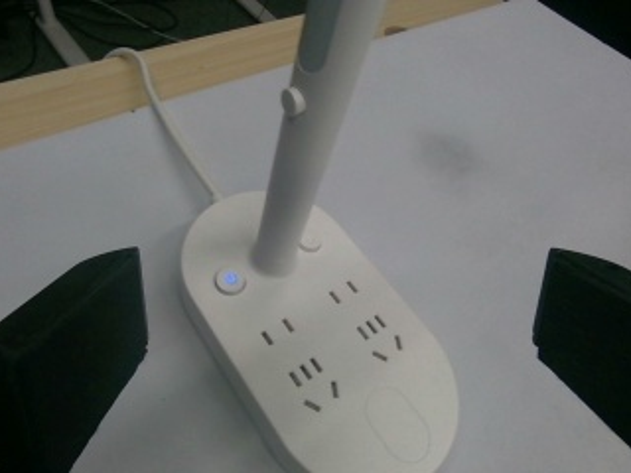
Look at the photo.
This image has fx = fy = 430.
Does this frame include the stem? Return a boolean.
True
